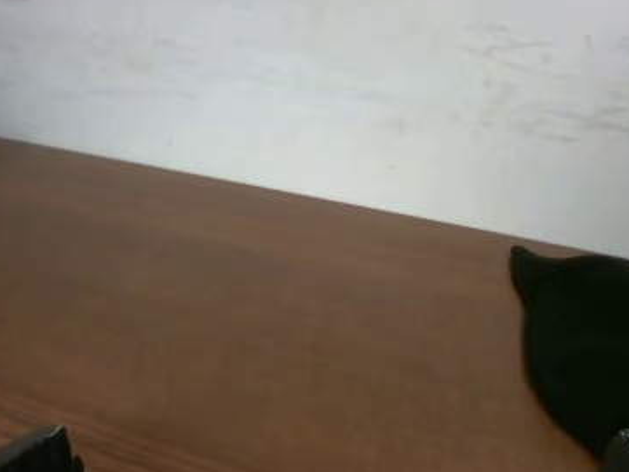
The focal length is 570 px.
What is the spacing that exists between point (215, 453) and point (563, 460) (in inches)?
8.07

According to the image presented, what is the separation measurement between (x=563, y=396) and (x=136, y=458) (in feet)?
0.879

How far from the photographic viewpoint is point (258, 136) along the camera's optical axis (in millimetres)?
652

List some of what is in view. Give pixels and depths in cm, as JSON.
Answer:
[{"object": "white wall", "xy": [344, 58], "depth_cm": 58.9}]

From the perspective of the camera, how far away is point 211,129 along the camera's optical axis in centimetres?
66.6

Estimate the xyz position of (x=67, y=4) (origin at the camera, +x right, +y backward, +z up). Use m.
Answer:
(-0.278, -0.652, 0.261)

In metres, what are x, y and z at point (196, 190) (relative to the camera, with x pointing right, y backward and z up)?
(-0.132, -0.645, 0.051)

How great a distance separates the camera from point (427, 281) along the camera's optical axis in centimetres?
50.8

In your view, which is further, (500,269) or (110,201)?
(110,201)

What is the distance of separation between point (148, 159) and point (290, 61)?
0.730 feet

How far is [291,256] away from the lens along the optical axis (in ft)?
1.733

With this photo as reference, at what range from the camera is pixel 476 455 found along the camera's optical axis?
327 millimetres

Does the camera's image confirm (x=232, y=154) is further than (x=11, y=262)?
Yes

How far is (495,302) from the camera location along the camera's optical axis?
1.584 feet

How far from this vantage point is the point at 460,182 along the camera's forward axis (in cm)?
60.6

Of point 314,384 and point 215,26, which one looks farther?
point 215,26

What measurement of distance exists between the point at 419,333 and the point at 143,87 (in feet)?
1.445

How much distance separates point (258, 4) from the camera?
1.940ft
